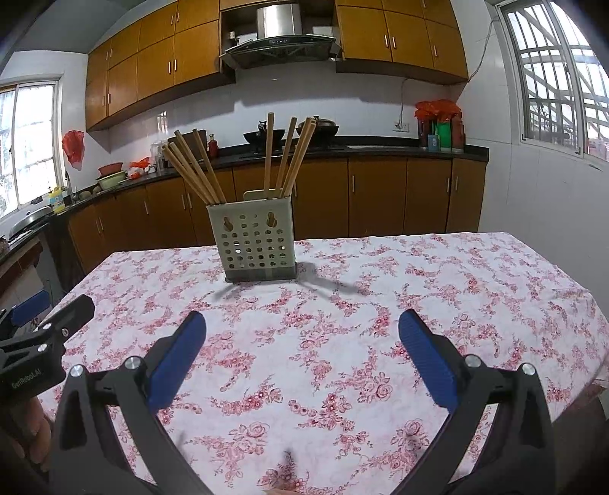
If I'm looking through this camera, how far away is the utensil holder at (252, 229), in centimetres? 36
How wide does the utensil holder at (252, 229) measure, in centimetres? 13
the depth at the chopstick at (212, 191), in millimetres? 329
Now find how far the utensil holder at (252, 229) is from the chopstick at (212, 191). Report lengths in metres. 0.09
